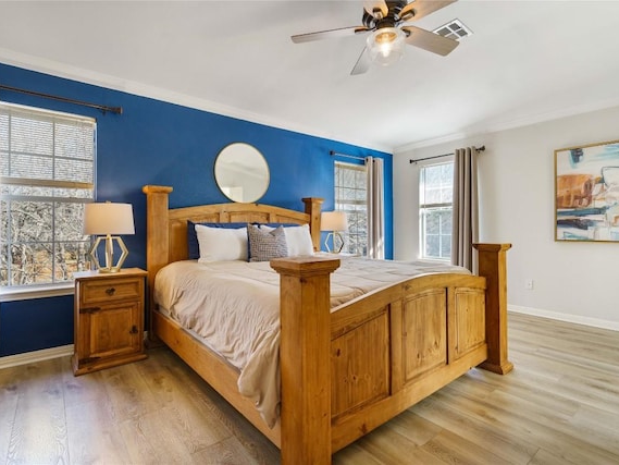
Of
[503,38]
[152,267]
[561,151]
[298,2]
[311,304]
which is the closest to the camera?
[311,304]

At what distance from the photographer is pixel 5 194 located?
2617mm

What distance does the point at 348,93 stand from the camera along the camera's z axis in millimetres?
3373

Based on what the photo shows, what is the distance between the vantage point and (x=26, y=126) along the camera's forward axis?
268cm

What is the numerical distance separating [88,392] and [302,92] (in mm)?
3124

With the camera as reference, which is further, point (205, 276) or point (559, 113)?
point (559, 113)

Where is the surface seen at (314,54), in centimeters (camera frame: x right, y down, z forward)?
(5, -146, 264)

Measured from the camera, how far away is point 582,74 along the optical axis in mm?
2966

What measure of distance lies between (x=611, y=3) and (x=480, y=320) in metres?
2.27

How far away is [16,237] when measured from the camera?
2.66 metres

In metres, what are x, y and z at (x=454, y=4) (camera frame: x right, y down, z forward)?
(0.93, -1.47, 2.06)

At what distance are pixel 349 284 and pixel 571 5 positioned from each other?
233 cm

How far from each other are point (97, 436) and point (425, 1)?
2859mm

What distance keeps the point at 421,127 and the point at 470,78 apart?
1422 millimetres

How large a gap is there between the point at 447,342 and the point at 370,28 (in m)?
2.03

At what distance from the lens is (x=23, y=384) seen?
222 cm

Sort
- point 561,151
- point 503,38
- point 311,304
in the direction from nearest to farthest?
point 311,304
point 503,38
point 561,151

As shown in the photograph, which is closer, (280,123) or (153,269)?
(153,269)

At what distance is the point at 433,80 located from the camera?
307 cm

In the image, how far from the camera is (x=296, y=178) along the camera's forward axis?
4337mm

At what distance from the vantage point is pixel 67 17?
7.12ft

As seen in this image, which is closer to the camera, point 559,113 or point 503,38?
point 503,38

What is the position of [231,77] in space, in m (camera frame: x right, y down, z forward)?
(-0.74, -1.46, 3.02)
